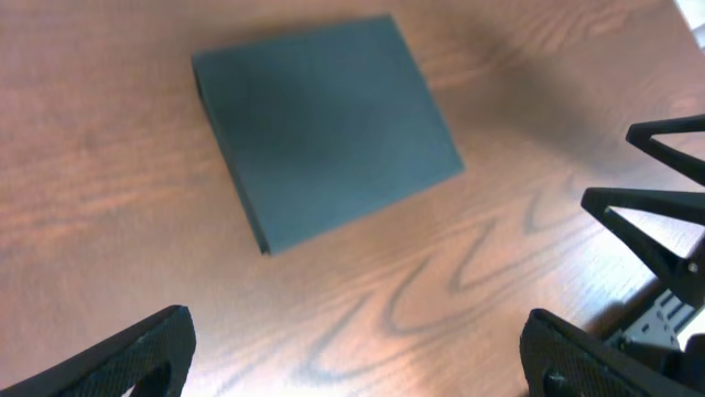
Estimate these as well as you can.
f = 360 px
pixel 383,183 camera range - 32 cm
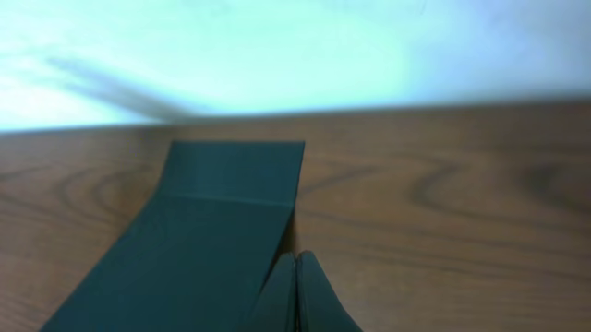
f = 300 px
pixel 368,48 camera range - 27 cm
